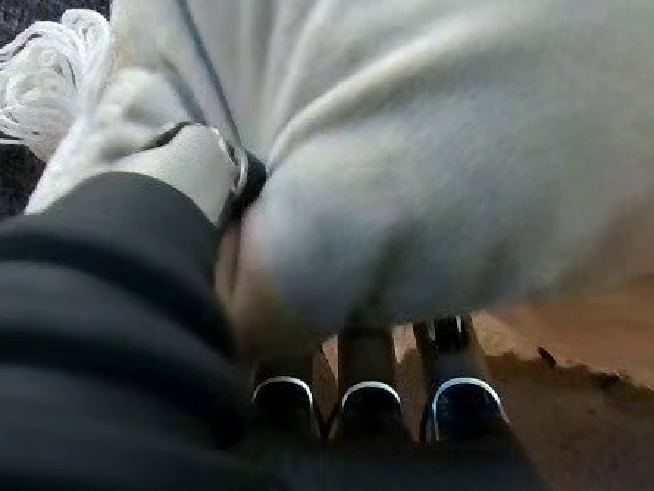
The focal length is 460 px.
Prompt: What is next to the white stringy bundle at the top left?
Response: The pale fabric

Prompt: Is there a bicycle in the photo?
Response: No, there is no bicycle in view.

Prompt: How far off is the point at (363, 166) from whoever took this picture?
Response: Approximately 3.2 inches.

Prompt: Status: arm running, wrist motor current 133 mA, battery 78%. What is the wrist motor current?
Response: 133 mA

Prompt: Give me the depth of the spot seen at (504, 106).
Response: 3.0 inches, roughly.

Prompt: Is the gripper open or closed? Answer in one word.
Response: Closed

